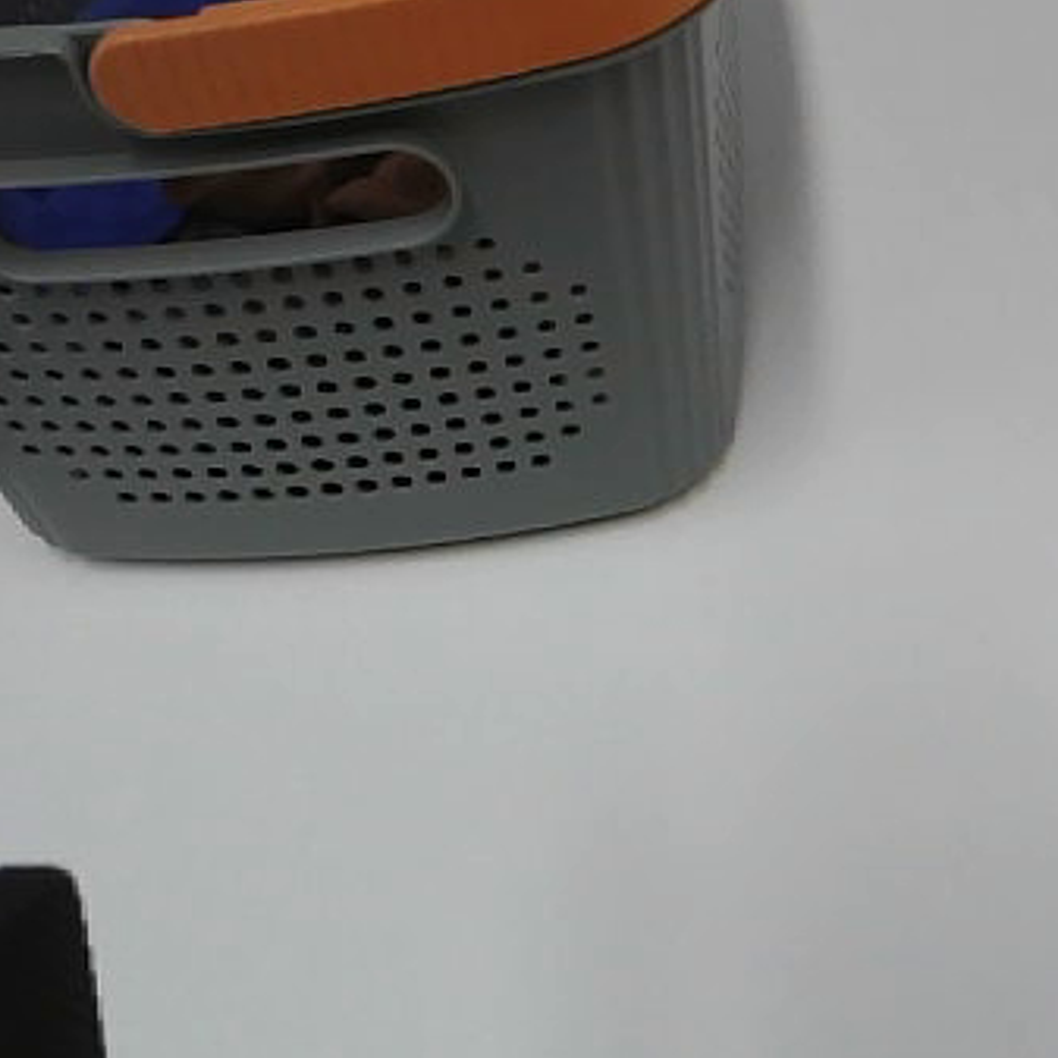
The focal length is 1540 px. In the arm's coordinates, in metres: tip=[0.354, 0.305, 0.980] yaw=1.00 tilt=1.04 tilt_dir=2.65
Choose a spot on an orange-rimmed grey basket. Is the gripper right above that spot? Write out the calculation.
Orange-rimmed grey basket: pixel (365, 381)
Where the gripper would land: below the image
Offset right in the image ≈ -0.106 m
Offset up in the image ≈ 0.249 m
Image right, in the arm's axes = (cos(yaw), sin(yaw)) = (cos(1.00), sin(1.00)) = (0.540, 0.841)
Image up, in the arm's axes = (-sin(yaw), cos(yaw)) = (-0.841, 0.540)
Move = offset right × image right + offset up × image up = -0.106 × (0.540, 0.841) + 0.249 × (-0.841, 0.540) = (-0.267, 0.045) m
New position = tip + move = (0.354, 0.305) + (-0.267, 0.045) = (0.087, 0.350) m
Length of the move = √((-0.267)² + 0.045²) = 0.271 m
Lined up (within 0.02 m)? 0.271 ≥ 0.02, so no
